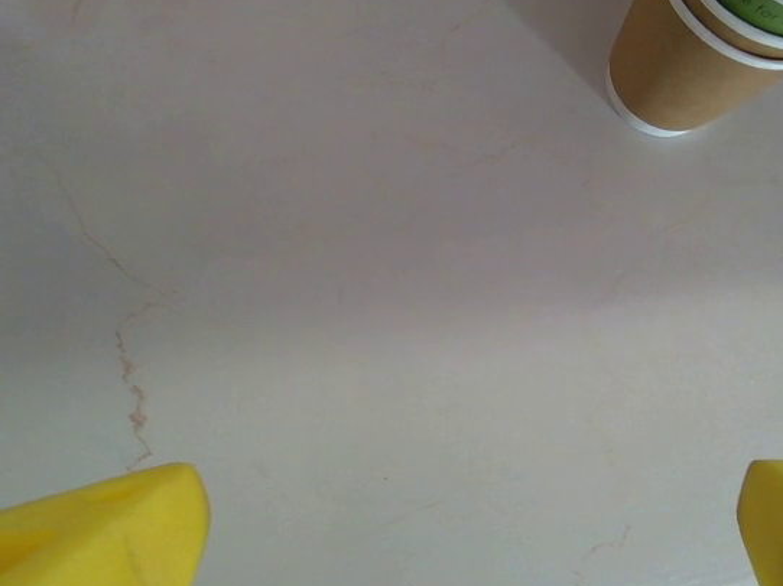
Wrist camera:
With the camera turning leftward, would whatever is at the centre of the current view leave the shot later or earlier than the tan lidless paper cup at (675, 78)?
later
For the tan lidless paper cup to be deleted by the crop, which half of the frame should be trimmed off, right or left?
right
